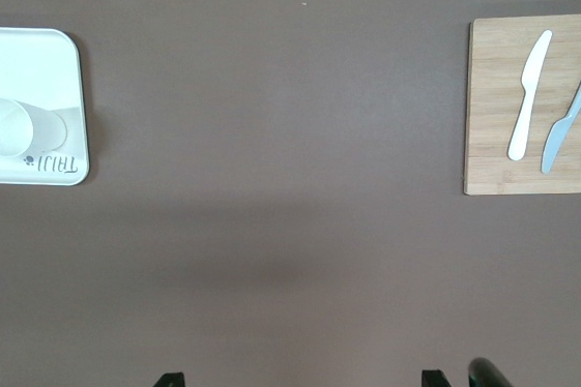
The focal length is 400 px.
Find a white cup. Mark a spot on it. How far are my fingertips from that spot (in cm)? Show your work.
Where the fingertips would meet: at (303, 377), depth ≈ 16.4 cm
White cup: at (29, 130), depth ≈ 54.3 cm
Forward = object depth - fingertip depth = 54.3 - 16.4 = 37.9 cm
Right of the fingertips ≈ -40.0 cm
Down from the fingertips ≈ -19.8 cm
Straight-line distance = √(forward² + right² + down²) = √(37.9² + (-40.0)² + (-19.8)²) = 58.6 cm
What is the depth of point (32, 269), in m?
0.642
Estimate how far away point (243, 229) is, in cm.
61.8
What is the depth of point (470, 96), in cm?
55.8
